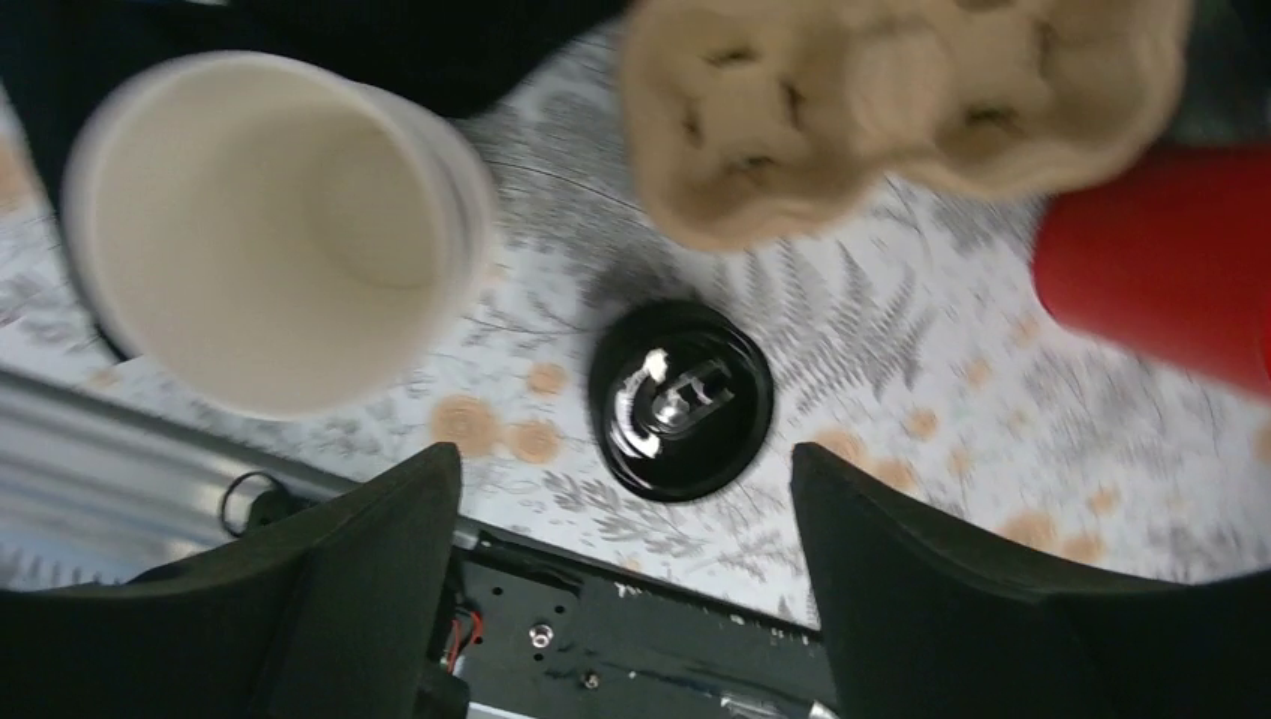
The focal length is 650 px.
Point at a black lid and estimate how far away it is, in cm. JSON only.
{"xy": [681, 375], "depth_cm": 30.6}
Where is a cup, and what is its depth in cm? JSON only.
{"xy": [249, 240], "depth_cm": 19.9}
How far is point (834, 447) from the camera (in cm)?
38.2
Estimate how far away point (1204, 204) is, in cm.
26.0
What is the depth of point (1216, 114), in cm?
32.8
